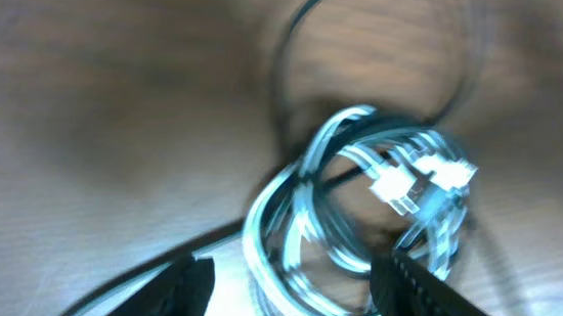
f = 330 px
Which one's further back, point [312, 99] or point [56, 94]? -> Looks like point [312, 99].
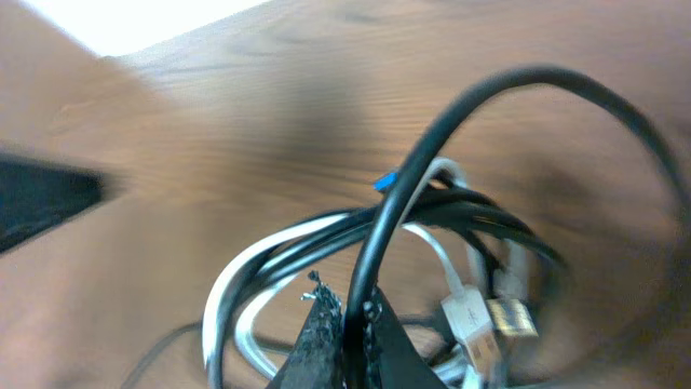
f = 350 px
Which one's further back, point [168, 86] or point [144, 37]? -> Looks like point [144, 37].
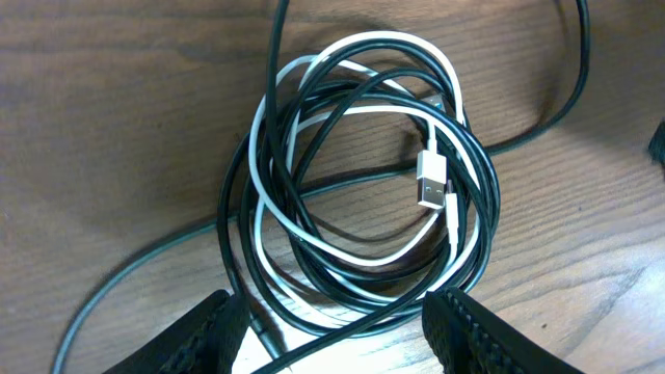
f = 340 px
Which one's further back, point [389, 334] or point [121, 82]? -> Looks like point [389, 334].
